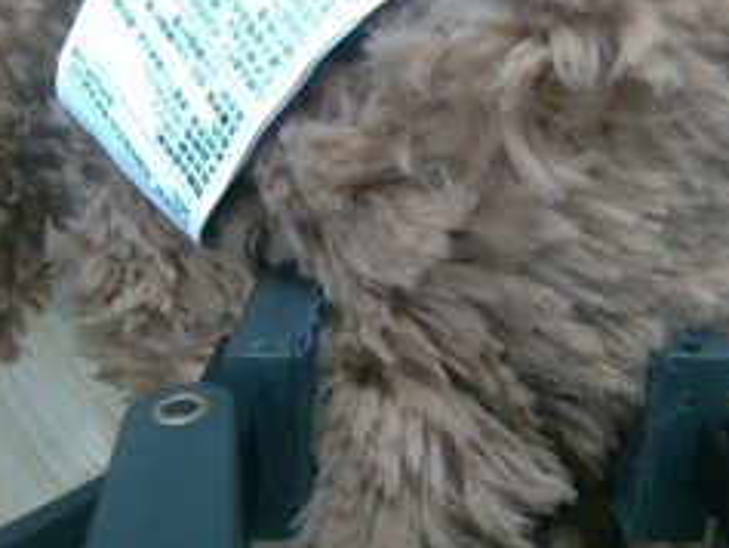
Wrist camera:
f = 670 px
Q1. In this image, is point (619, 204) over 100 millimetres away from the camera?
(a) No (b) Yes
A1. a

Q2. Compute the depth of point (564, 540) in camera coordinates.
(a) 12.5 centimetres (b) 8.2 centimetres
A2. b

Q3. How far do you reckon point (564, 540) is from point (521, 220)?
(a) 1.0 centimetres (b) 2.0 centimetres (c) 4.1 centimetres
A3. c

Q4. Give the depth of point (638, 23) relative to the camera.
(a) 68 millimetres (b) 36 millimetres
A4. a

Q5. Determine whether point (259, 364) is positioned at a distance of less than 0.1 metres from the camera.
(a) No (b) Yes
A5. b

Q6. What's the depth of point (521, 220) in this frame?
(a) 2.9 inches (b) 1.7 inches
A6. a

